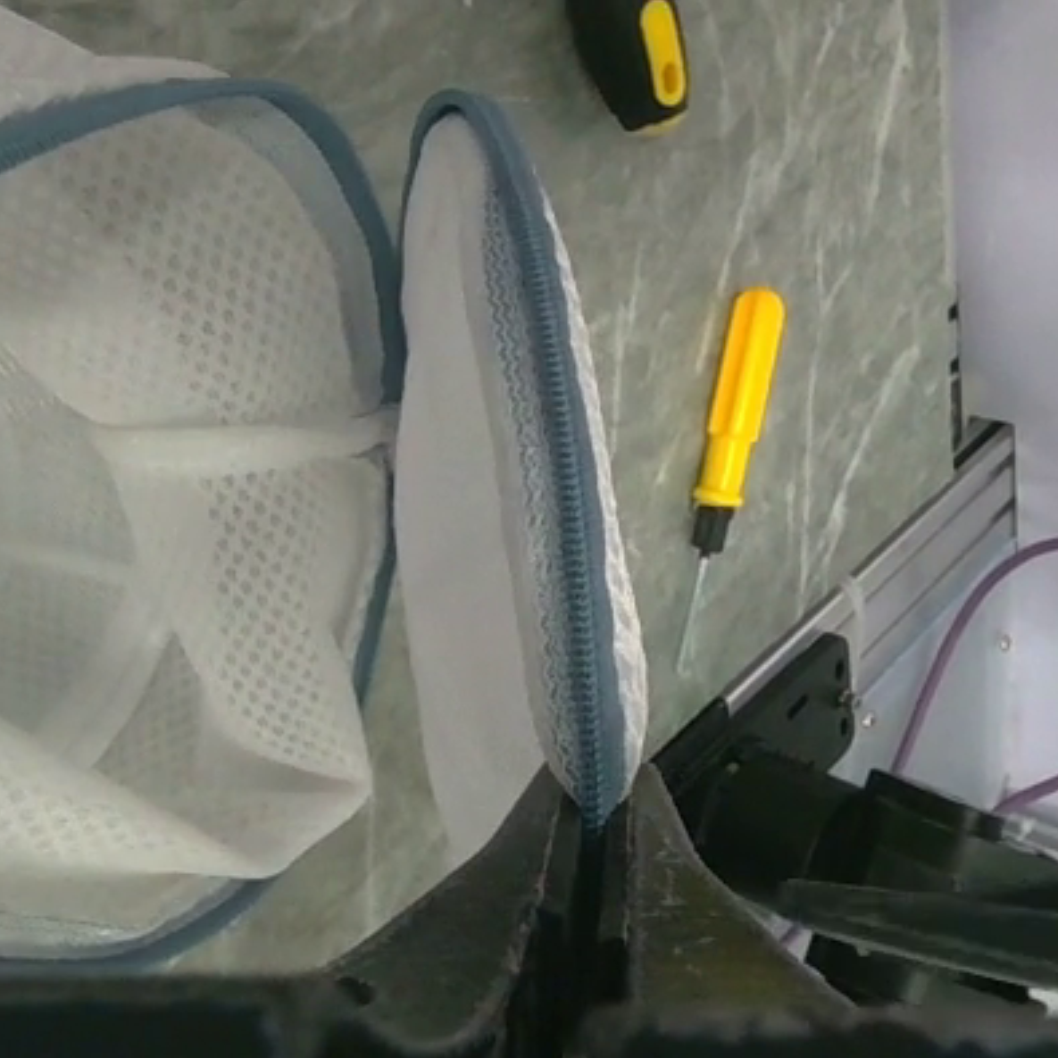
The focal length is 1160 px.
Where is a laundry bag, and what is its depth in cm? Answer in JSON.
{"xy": [22, 405], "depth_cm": 23.8}
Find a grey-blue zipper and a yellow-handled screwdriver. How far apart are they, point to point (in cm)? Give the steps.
Grey-blue zipper: pixel (598, 716), depth ~ 12.2 cm
Yellow-handled screwdriver: pixel (756, 312), depth ~ 42.8 cm
Difference across the image ~ 13.7 cm
Depth difference = 42.8 - 12.2 = 30.6 cm
Straight-line distance = sqrt(difference across the image**2 + depth difference**2) = sqrt(13.7**2 + 30.6**2) = 33.5 cm
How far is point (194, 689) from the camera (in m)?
0.265
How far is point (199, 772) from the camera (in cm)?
26.7
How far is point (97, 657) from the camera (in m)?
0.257
